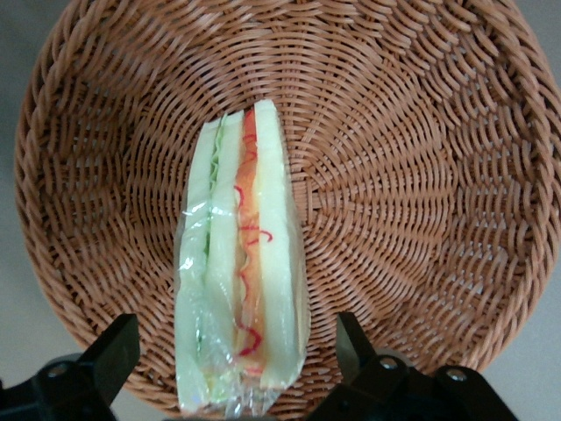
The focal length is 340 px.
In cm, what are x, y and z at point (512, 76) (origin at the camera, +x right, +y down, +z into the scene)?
(11.3, -6.8, 16.7)

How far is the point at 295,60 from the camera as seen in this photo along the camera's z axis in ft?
0.664

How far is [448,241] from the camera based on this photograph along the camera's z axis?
22.5 centimetres

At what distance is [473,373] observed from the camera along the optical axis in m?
0.103

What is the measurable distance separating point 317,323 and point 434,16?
19.5 centimetres

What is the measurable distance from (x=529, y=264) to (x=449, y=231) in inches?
2.01

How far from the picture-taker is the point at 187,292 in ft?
0.460

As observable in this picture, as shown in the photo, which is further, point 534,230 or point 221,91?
point 221,91

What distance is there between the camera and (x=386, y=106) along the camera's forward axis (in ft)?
0.676

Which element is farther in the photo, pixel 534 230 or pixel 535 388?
pixel 535 388

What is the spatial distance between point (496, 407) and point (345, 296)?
0.143 m

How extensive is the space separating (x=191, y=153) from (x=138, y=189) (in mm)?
45

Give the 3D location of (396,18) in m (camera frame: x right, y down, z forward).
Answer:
(0.062, -0.107, 0.184)

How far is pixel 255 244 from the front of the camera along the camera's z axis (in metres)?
0.144

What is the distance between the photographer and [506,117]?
0.177 meters

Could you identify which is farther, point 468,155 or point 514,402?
point 514,402

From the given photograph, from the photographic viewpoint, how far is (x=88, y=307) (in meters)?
0.205

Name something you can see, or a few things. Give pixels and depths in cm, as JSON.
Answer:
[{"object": "sandwich", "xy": [241, 263], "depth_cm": 14.0}]
